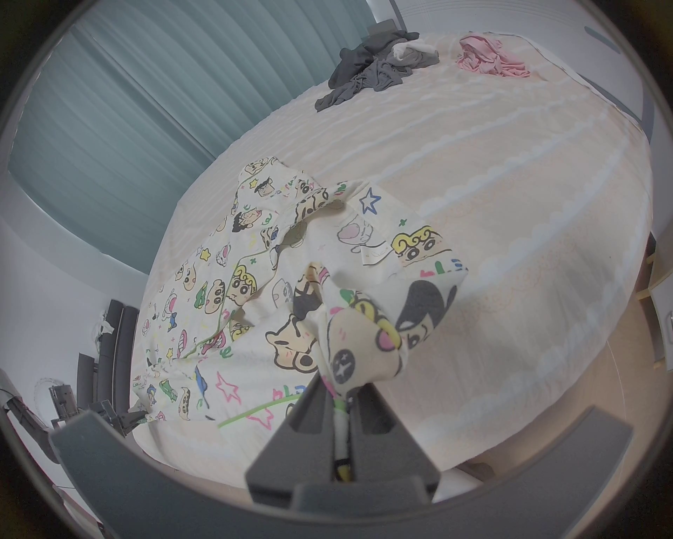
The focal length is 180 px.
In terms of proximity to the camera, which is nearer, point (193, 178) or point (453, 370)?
point (453, 370)

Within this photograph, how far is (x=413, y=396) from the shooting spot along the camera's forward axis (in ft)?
0.320

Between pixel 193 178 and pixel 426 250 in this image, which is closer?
pixel 426 250

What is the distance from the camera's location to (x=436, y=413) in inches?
3.42

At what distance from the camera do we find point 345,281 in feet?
0.462

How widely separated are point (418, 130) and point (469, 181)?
0.128 m

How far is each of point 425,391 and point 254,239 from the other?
26.2 cm

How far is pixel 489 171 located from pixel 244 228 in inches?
13.25

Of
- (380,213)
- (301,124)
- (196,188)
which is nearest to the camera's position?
(380,213)

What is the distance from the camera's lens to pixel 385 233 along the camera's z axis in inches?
5.87

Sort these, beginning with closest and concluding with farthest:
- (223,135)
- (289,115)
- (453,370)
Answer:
(453,370) → (289,115) → (223,135)

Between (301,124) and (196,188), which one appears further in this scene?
(196,188)

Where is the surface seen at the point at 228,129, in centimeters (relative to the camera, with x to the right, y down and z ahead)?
(-81.3, -105.4, 102.9)

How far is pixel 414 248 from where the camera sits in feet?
0.401

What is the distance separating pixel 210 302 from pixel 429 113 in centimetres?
43.3

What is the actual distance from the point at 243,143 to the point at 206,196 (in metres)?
0.412

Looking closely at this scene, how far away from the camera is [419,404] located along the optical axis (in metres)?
0.094

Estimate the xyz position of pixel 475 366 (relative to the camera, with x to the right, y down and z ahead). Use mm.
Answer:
(88, 61, 89)

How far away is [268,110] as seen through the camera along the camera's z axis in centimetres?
103.3

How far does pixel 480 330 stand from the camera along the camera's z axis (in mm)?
96

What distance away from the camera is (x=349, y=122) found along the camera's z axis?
29.9cm

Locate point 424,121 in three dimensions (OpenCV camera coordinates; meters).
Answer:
(0.131, -0.219, 0.207)

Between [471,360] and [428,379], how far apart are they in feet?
0.101
